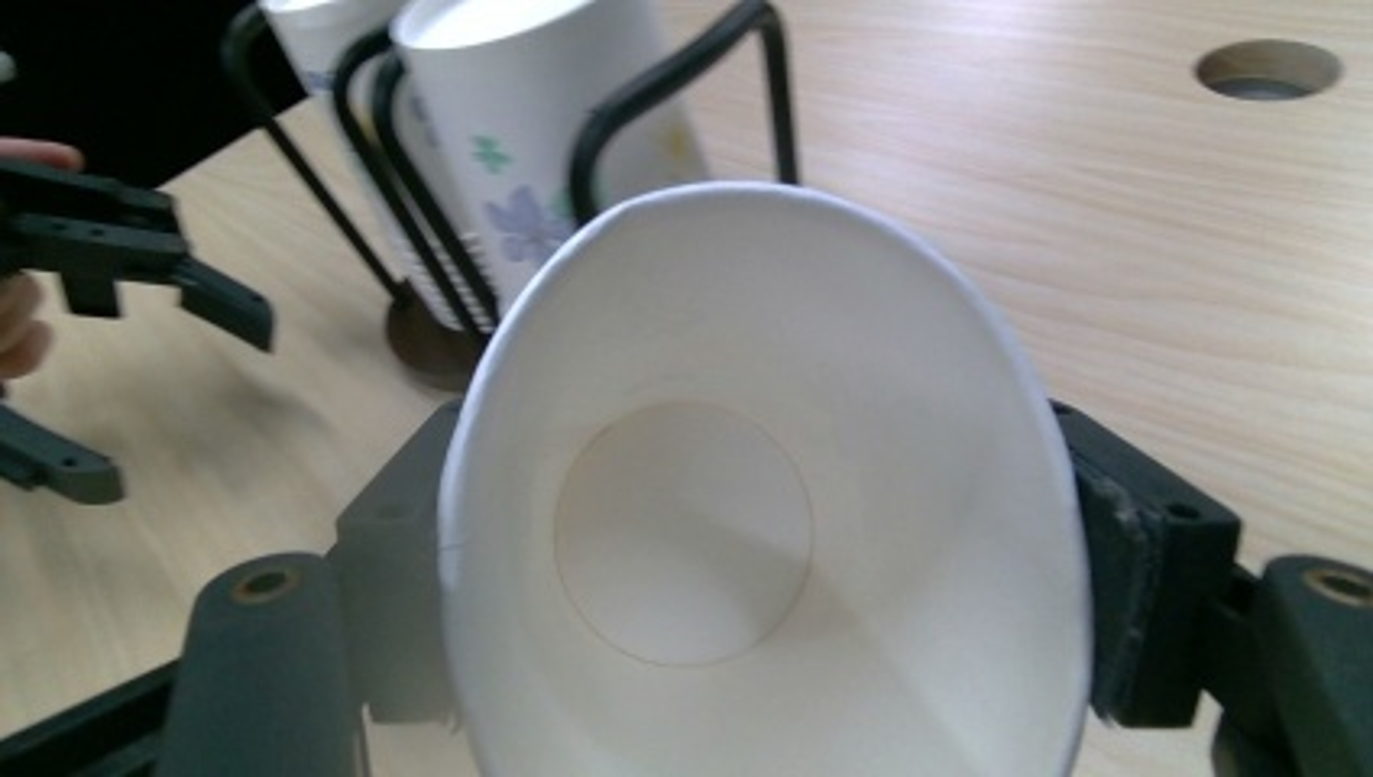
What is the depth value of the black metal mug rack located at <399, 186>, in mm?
218 millimeters
